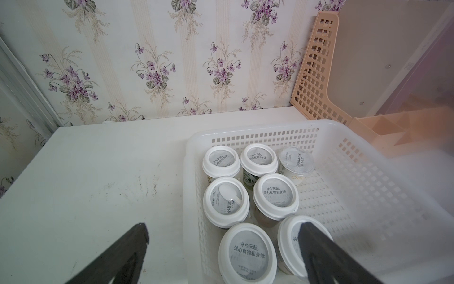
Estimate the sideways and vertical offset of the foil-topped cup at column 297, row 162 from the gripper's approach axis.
Go 14.9 cm to the right and 9.6 cm down.
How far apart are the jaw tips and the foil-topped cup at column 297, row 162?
About 27.3 cm straight-line.
